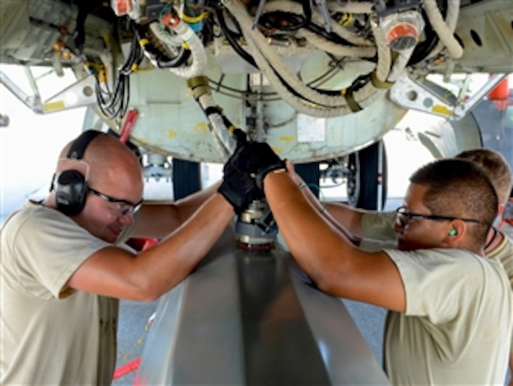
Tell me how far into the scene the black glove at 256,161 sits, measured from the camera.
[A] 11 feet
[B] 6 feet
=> [B]
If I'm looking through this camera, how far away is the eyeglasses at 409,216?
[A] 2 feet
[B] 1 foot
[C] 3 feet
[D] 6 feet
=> [D]
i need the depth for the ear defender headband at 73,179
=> 6 feet.
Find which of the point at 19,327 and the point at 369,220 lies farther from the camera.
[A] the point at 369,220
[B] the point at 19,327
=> [A]
